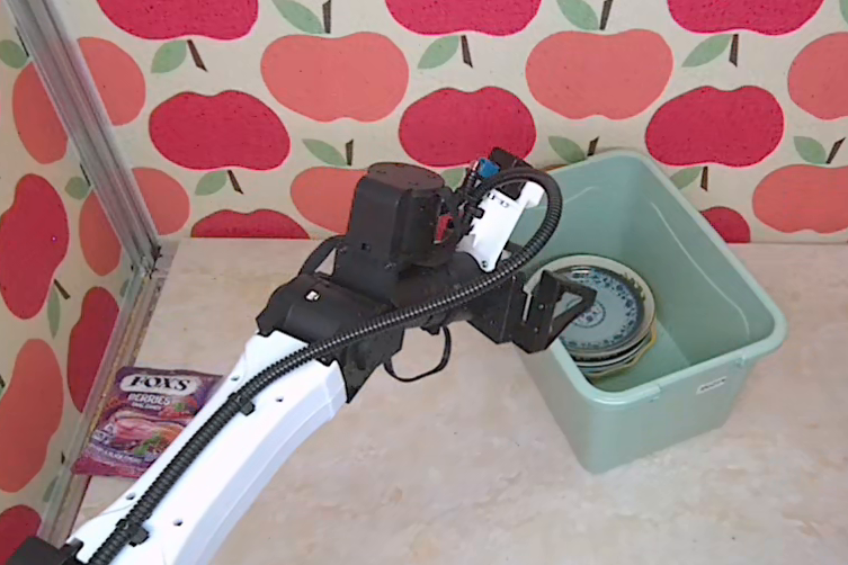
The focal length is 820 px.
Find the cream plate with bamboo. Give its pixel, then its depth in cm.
(636, 356), 107.3 cm
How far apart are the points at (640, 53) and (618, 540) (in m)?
0.598
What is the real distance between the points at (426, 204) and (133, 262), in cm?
84.5
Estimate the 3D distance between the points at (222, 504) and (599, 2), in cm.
76.6
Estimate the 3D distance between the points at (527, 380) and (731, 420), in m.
0.263
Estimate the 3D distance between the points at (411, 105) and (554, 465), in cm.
50.8
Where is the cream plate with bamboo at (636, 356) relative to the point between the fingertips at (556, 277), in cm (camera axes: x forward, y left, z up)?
32.2, -12.8, -8.4
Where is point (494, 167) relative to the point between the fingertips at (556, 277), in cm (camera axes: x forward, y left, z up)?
-10.8, 5.6, 8.0
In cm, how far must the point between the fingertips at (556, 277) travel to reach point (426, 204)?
20.0
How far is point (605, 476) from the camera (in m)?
0.994
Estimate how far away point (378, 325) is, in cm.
51.7
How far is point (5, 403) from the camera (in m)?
0.917
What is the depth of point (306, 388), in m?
0.517
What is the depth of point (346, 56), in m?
1.038
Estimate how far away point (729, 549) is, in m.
0.940
